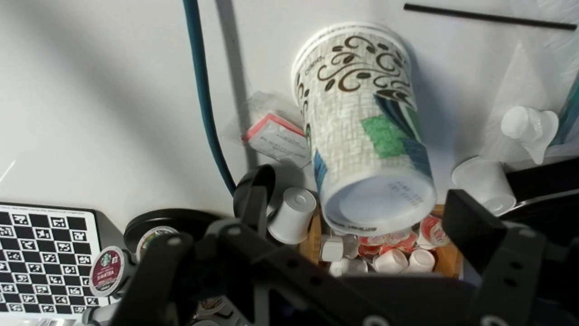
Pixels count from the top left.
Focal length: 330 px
Can the camera see the checkered board right now? (yes/no)
yes
I want to know how far the point at (229, 181) is from the camera. [centimetres]
31.4 centimeters
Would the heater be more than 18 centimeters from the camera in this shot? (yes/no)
I can't find the heater in this picture.
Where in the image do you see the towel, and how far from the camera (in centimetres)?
I can't spot any towel.
